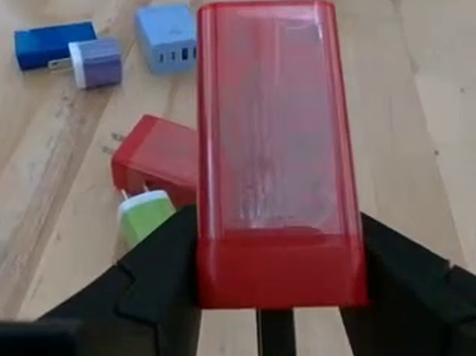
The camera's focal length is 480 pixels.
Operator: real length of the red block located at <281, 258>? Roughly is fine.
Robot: 5 cm
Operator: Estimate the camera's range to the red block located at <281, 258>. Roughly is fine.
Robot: 7 cm
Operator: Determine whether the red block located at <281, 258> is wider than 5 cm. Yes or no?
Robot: no
